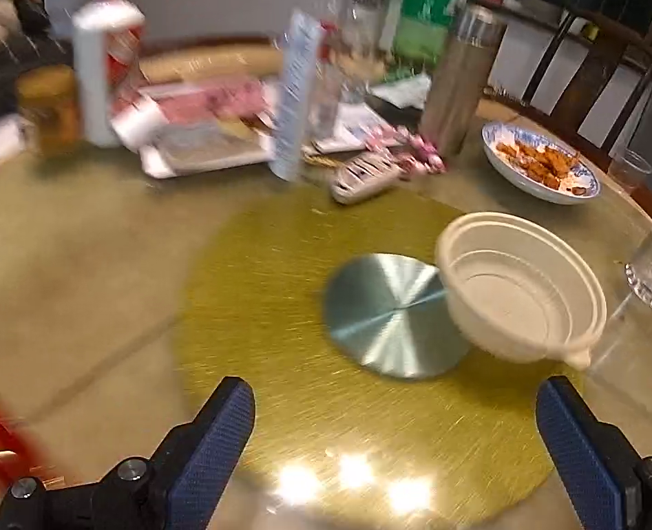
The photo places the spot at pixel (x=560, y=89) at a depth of 134 cm.
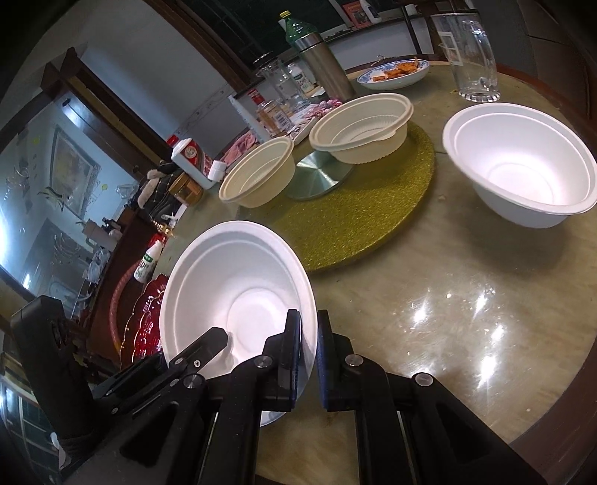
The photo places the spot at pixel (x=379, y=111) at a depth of 28 cm.
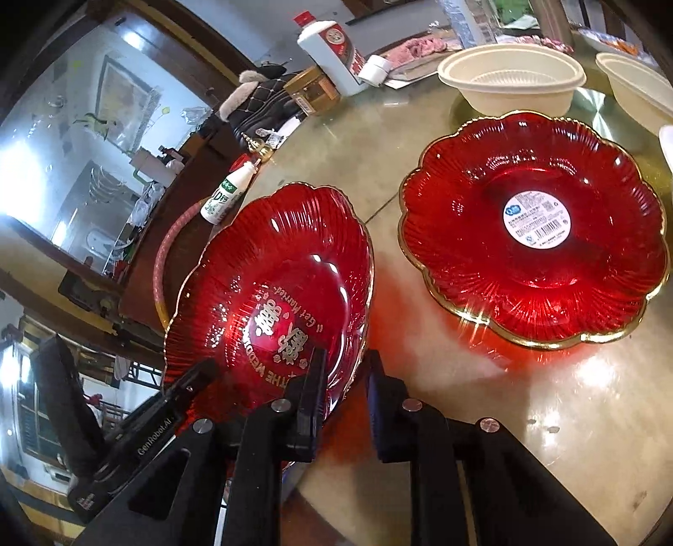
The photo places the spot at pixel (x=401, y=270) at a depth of 19 cm.
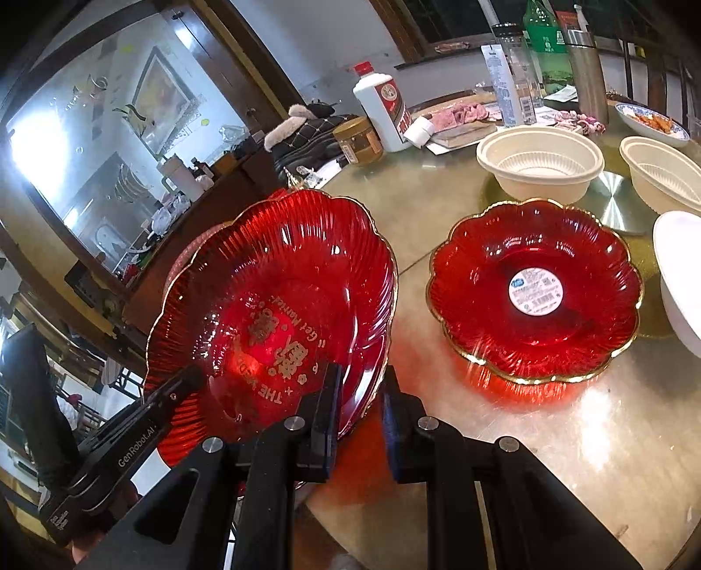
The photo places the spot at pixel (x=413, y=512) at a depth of 15 cm.
